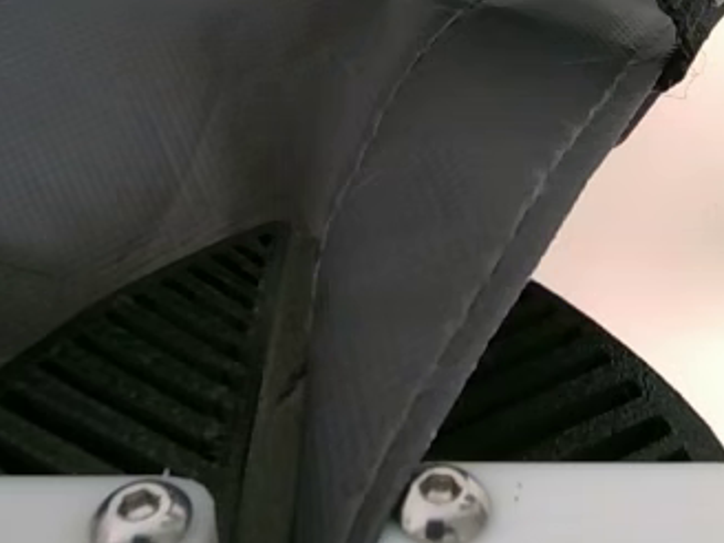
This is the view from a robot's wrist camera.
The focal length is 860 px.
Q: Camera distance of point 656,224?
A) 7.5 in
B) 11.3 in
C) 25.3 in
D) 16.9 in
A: D)
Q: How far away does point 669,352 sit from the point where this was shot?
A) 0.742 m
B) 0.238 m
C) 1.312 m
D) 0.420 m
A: D)
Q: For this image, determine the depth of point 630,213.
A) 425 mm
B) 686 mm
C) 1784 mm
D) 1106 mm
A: A)
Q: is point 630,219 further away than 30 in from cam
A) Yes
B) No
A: B)
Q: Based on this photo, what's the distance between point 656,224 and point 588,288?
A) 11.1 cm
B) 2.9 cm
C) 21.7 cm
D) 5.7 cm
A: D)
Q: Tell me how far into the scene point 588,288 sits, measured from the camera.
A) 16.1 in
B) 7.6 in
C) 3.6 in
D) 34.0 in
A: A)
